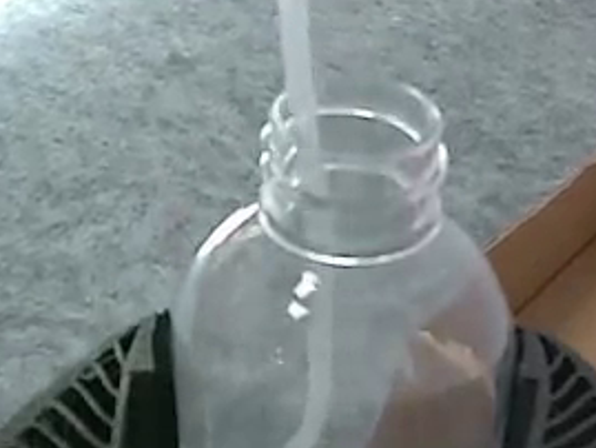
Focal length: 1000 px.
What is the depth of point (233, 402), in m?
0.12
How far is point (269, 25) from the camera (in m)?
0.42
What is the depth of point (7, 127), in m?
0.34
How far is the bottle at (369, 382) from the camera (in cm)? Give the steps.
Actual span ≈ 3.9 cm
Edge pixels: (178, 382), (501, 382)
Apparent span = 501 − 178 = 323 px
Depth = focal length × actual span / apparent span = 1000 × 3.9 / 323 = 12.1 cm
